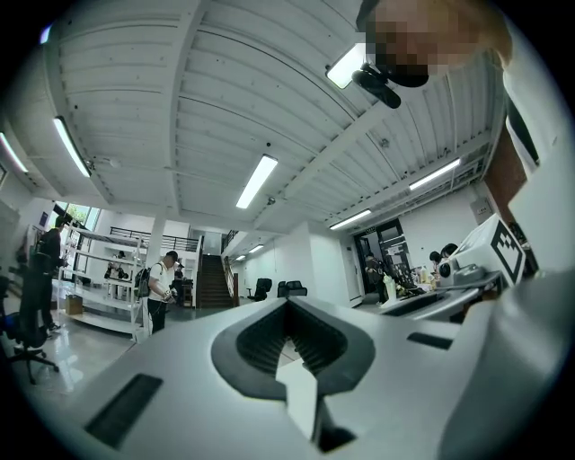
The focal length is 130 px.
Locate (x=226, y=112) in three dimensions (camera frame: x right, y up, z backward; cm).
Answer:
(-76.3, 146.4, -128.6)

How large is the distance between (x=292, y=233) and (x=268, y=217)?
4.397ft

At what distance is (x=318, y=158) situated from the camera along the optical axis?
209.6 cm

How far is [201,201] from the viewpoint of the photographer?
293.6 centimetres

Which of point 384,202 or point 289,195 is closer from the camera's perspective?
point 289,195

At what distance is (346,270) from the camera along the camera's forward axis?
462.8cm

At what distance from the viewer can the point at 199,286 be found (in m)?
4.485

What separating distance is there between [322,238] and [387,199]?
7.963ft

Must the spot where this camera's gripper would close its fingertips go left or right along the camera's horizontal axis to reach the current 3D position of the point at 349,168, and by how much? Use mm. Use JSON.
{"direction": "right", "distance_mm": 1225}

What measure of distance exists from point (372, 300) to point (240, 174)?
19.943 ft

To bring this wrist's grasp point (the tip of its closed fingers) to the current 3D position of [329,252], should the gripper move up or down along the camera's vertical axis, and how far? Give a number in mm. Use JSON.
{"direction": "down", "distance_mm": 713}

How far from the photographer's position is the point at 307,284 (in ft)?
12.683

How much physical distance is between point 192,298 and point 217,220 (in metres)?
3.476

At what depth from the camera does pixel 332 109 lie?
1.365 meters

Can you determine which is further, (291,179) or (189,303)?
(189,303)

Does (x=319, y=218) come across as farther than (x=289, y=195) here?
Yes

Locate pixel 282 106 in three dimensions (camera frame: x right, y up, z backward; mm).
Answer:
(-69, 1522, -1322)

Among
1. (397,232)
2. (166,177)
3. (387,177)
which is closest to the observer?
(166,177)

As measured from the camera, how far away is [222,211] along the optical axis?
3.491 metres

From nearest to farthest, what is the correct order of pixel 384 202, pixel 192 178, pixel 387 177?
1. pixel 192 178
2. pixel 387 177
3. pixel 384 202

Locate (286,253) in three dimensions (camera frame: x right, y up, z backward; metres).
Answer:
(-0.073, -0.866, -4.833)

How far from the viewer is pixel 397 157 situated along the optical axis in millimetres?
2102

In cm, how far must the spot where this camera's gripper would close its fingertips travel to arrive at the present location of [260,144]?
221.7

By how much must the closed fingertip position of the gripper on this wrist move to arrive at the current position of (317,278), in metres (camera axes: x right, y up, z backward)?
(0.841, -1.367, -3.623)

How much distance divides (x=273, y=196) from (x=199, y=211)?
2132 millimetres

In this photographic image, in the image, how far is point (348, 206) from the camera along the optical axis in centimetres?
389.9

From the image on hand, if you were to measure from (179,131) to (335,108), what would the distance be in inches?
84.22
